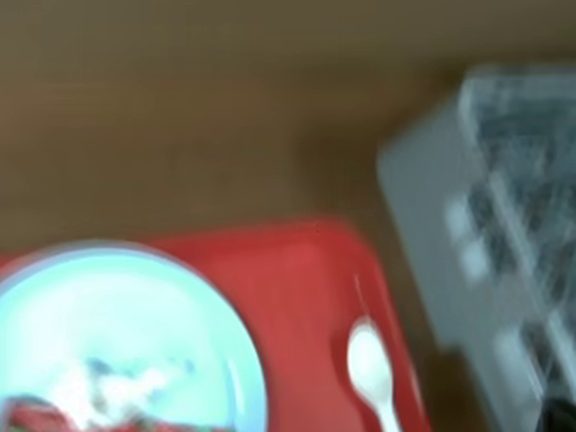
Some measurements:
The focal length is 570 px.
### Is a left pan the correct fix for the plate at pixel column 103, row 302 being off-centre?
yes

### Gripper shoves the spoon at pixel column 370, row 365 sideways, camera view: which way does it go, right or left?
right

